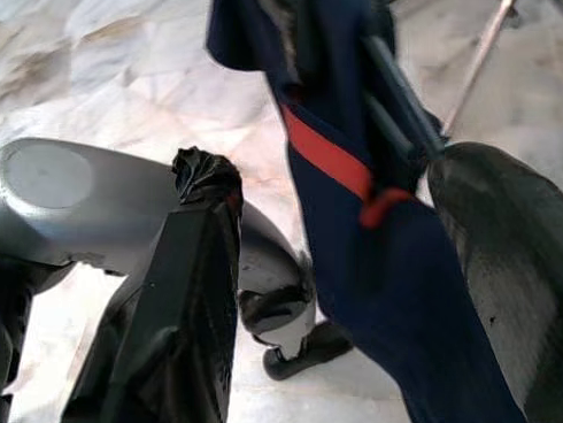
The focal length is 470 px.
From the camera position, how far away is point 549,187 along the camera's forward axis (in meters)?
0.070

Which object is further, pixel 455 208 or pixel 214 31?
pixel 214 31

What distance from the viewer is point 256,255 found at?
445 millimetres

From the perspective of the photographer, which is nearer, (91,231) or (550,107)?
(91,231)

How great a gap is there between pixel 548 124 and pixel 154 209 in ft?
2.935

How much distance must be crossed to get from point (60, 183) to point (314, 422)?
644 millimetres

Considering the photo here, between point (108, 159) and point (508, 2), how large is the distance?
79.9cm

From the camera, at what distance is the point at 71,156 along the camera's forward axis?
0.313 m

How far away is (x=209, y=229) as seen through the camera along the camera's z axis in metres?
0.074

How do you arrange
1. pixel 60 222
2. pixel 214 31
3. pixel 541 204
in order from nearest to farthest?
pixel 541 204
pixel 60 222
pixel 214 31

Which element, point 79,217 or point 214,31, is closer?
point 79,217

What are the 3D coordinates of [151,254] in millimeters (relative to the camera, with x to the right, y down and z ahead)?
(-20, 6, 72)

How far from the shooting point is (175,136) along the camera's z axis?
1203 mm

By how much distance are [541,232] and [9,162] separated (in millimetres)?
305

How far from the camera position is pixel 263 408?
82.2cm

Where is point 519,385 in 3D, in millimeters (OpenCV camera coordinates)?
(37, 27, 72)

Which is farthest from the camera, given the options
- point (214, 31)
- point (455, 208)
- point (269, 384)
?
point (269, 384)

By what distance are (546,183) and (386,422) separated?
79.3 centimetres

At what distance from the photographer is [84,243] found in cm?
30.2

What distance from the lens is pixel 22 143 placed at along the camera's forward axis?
0.303m

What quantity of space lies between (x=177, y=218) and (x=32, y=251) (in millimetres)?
254

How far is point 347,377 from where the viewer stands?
809 mm

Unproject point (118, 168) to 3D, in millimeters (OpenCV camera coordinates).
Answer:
(-114, -30, 330)
